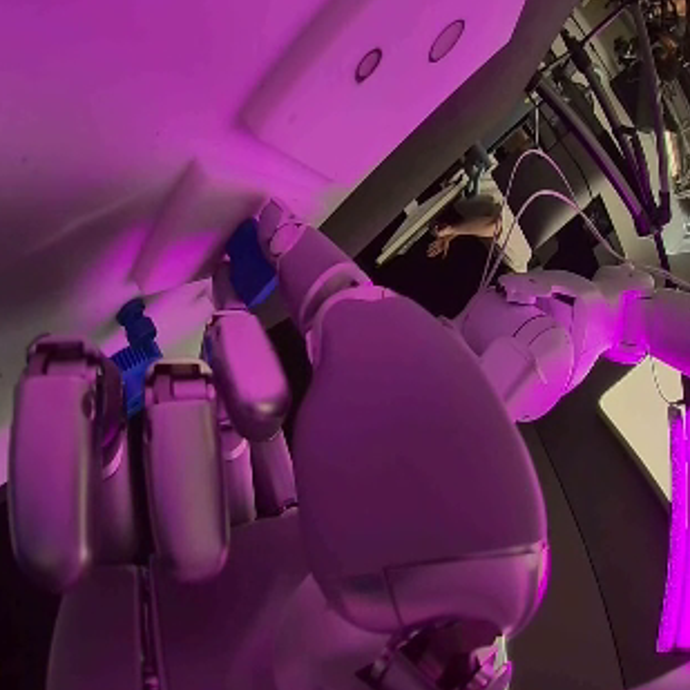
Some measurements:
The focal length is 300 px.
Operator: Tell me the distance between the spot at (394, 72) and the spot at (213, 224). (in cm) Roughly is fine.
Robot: about 9 centimetres
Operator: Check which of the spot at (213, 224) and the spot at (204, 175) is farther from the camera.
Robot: the spot at (213, 224)
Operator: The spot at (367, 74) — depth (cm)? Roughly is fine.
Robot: about 10 centimetres
